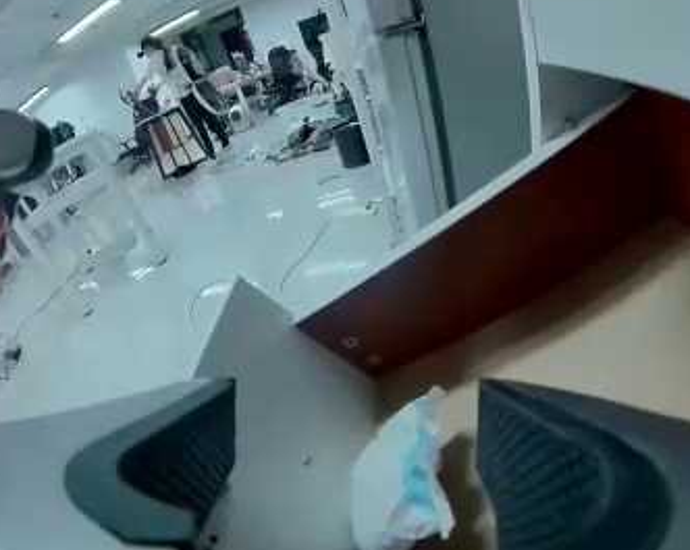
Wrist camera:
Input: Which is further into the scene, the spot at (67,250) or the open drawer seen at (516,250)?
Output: The spot at (67,250) is further.
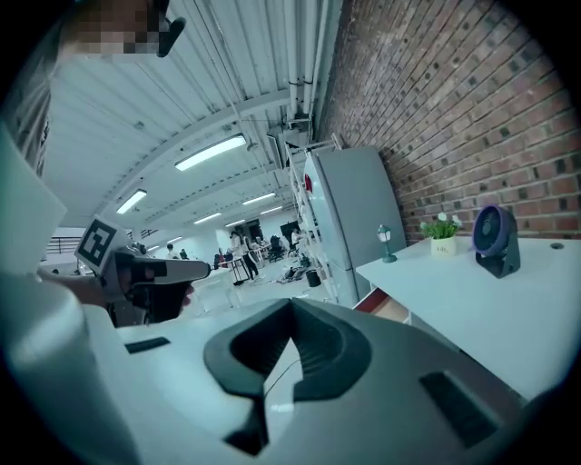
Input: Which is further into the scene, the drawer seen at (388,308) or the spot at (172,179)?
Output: The spot at (172,179) is further.
